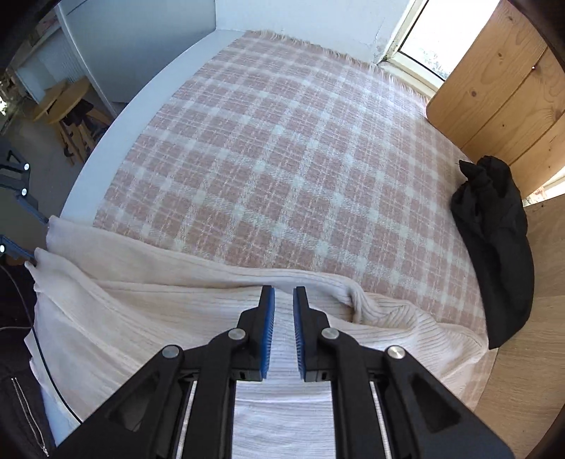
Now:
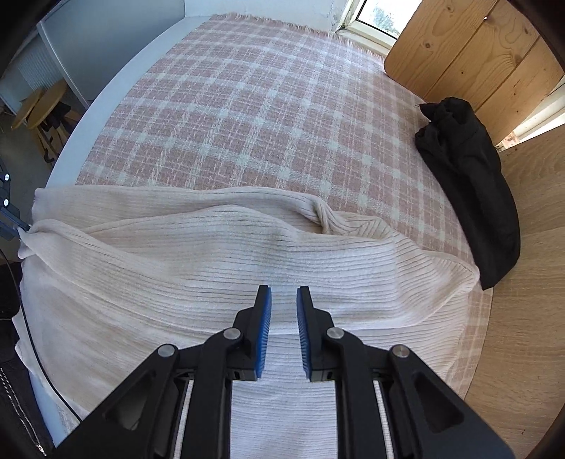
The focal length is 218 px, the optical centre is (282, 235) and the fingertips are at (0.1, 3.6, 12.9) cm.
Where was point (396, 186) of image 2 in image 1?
[427, 259]
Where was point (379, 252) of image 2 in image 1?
[403, 341]
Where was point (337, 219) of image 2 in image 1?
[370, 304]
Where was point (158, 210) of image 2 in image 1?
[188, 280]
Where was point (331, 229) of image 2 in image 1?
[362, 315]
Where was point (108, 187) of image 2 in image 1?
[130, 242]
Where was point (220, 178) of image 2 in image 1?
[255, 249]
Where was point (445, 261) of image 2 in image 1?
[459, 336]
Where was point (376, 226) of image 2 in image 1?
[405, 313]
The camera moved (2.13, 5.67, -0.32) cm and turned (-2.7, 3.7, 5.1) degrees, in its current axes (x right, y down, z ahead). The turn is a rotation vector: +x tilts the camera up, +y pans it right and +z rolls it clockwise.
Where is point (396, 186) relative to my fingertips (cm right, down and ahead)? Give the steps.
In image 1: (427, 259)
Lens distortion: too large to triangulate
Depth ≈ 21.1 cm
Right of the camera ≈ 12.5 cm
Down from the camera ≈ -5.4 cm
From the fingertips = (right, down, depth) - fingertips = (12.5, -5.4, 21.1) - (0.1, 3.6, 12.9) = (12.4, -9.0, 8.2) cm
Would closing now pinch that exact spot? no
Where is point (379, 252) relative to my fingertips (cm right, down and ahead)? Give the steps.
In image 1: (403, 341)
Lens distortion: too large to triangulate
Depth ≈ 16.3 cm
Right of the camera ≈ 7.8 cm
Down from the camera ≈ 1.4 cm
From the fingertips = (right, down, depth) - fingertips = (7.8, 1.4, 16.3) - (0.1, 3.6, 12.9) = (7.7, -2.2, 3.4) cm
Would closing now pinch that exact spot? no
